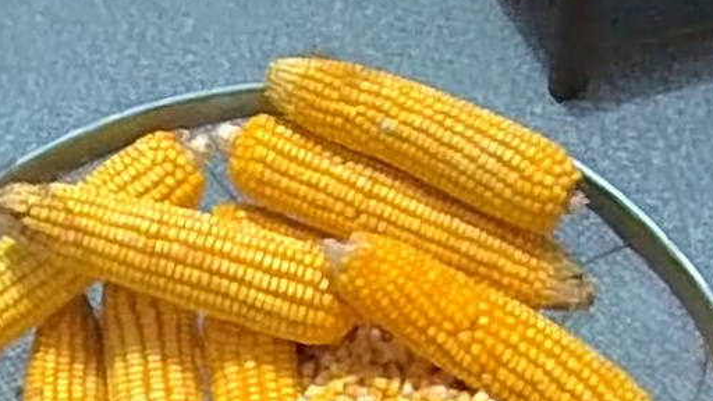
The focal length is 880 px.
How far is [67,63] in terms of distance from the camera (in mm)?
1190

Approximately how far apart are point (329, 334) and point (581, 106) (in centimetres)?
68.7

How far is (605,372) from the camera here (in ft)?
1.533

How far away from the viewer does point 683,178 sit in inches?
39.89

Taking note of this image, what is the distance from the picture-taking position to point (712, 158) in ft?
3.367

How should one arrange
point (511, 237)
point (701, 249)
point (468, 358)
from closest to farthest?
point (468, 358) → point (511, 237) → point (701, 249)

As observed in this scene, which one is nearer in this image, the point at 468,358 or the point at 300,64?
the point at 468,358

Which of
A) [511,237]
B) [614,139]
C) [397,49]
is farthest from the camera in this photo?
[397,49]

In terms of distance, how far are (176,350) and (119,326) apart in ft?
0.122

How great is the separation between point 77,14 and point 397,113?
0.888 m

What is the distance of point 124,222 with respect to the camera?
47.6 cm

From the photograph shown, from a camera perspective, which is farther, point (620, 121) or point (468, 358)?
point (620, 121)

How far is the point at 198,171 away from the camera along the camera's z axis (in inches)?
21.33

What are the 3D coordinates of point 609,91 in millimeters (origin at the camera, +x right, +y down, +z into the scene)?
(317, -137, 1090)

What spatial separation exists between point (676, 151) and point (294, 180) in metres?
0.658

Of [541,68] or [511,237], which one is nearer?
[511,237]

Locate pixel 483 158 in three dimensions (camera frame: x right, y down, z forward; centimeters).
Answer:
(7.1, -2.4, 48.6)

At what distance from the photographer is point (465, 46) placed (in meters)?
1.157

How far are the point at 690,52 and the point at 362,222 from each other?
2.434 feet

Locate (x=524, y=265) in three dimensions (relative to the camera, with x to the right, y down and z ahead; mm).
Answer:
(97, 37, 504)

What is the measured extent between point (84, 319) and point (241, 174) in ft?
0.430

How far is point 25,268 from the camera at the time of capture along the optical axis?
0.507 m

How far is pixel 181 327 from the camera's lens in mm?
529
